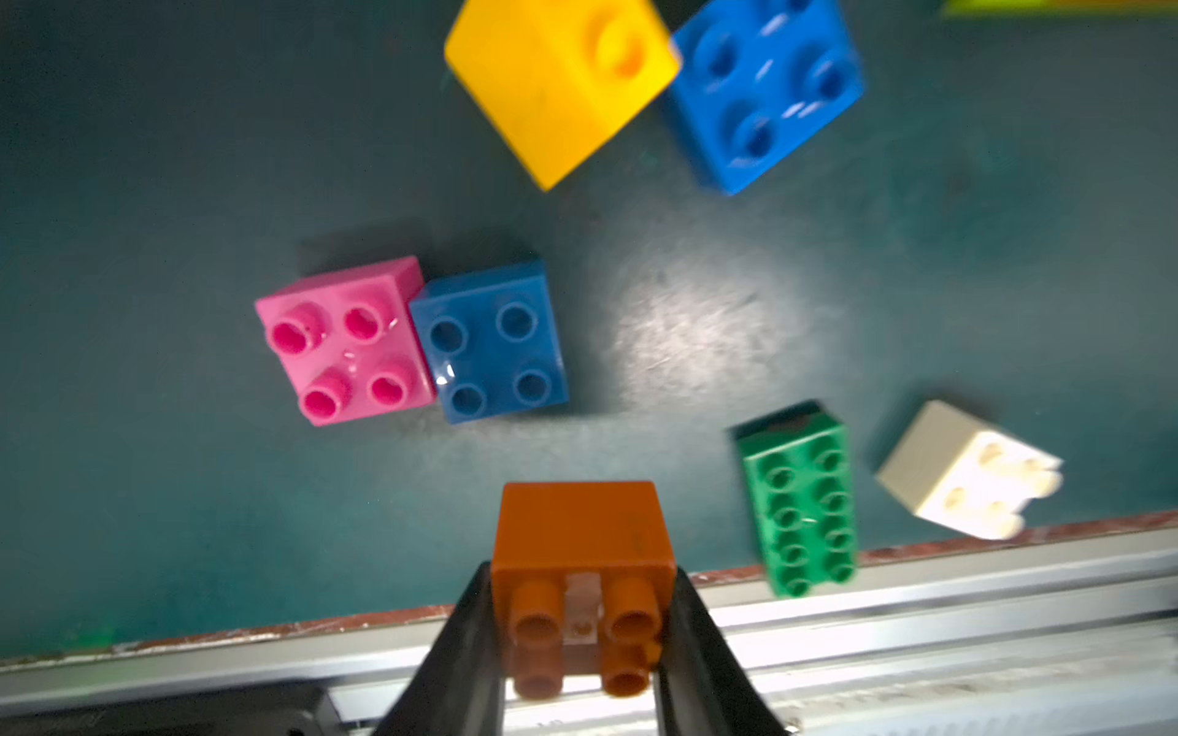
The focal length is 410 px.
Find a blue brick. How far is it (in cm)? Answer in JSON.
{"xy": [770, 78], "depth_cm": 8.4}
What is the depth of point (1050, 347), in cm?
13.3
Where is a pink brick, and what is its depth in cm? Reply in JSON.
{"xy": [341, 335], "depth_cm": 9.6}
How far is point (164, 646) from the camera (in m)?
0.155
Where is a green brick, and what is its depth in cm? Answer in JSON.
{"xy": [795, 458], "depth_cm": 13.2}
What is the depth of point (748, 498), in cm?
14.6
